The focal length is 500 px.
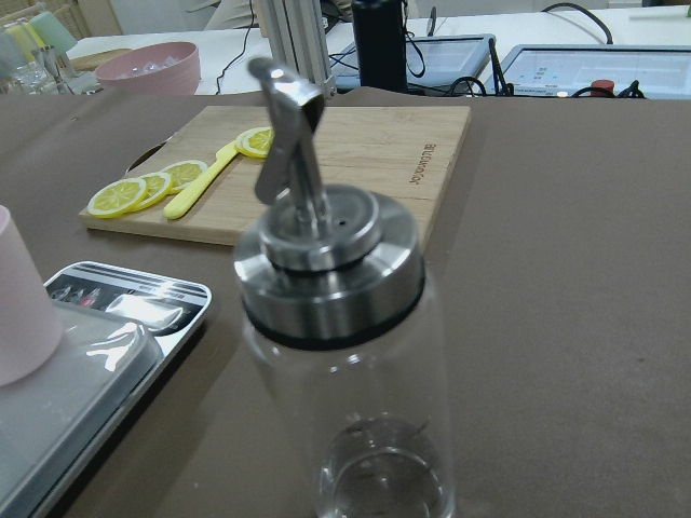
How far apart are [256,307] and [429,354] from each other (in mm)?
52

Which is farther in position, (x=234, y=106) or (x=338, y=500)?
(x=234, y=106)

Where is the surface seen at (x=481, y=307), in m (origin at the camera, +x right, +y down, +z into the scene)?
(0.088, 0.032, 0.327)

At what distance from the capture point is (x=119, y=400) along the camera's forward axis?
27.9 cm

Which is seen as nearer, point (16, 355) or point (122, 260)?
point (16, 355)

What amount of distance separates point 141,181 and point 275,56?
9.43 inches

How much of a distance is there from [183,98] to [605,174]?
0.564 meters

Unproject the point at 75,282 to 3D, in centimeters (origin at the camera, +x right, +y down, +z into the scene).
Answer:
(-20.7, 1.9, 38.0)

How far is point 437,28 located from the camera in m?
1.110

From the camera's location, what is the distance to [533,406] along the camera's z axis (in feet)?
0.874

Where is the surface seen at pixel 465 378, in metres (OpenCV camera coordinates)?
(0.068, 0.069, 0.286)

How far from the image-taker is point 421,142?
1.558 ft

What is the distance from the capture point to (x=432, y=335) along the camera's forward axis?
142mm

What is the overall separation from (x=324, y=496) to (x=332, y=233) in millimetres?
103

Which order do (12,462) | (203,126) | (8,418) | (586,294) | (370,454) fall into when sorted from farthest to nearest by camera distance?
(203,126) → (586,294) → (8,418) → (12,462) → (370,454)

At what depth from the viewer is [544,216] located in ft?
1.277

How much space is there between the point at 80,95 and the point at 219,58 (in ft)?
1.576

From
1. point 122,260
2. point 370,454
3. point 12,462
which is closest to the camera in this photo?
point 370,454

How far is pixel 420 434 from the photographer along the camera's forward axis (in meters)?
0.156

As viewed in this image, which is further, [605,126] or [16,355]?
[605,126]

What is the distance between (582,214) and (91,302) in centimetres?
37.1

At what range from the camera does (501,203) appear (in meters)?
0.410

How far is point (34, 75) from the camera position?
104.6 cm
